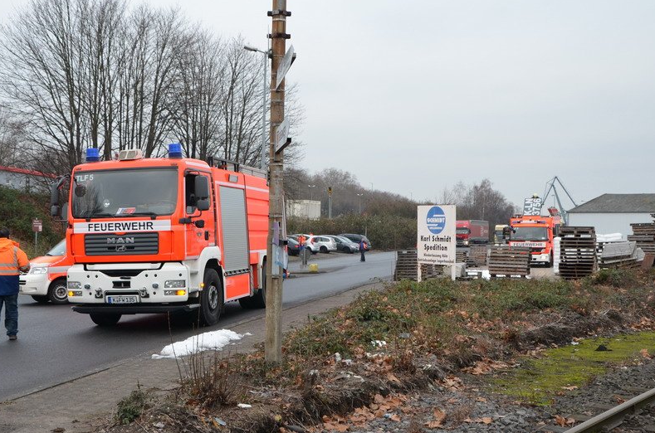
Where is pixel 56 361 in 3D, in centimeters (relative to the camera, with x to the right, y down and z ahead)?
(-379, 202, 987)

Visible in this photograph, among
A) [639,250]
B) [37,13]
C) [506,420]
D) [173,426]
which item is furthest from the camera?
[37,13]

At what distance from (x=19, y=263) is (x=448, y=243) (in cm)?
1081

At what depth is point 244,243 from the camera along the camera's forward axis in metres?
15.3

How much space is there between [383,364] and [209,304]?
5.51 m

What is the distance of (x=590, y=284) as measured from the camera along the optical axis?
21.2 meters

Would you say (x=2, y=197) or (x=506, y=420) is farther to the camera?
(x=2, y=197)

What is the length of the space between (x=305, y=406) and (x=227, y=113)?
136 feet

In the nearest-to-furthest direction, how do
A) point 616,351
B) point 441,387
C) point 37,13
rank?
point 441,387 < point 616,351 < point 37,13

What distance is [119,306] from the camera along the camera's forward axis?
12.1m

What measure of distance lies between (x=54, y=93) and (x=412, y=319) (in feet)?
105

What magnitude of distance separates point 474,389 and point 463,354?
1376 mm

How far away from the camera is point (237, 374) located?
24.4 ft

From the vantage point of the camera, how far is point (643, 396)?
774cm

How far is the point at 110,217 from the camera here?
40.4 ft

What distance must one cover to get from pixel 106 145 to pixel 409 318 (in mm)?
31422

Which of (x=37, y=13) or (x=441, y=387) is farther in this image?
(x=37, y=13)

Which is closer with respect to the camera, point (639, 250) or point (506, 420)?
point (506, 420)

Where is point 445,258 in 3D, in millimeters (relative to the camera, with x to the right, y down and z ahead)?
(3003, 1073, 18560)

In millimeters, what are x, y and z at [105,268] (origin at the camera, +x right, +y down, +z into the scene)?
(-3826, 895, 12283)

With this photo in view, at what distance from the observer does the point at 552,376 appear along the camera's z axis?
9.52 meters

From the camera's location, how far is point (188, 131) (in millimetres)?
45360

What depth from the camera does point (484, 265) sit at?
120 feet
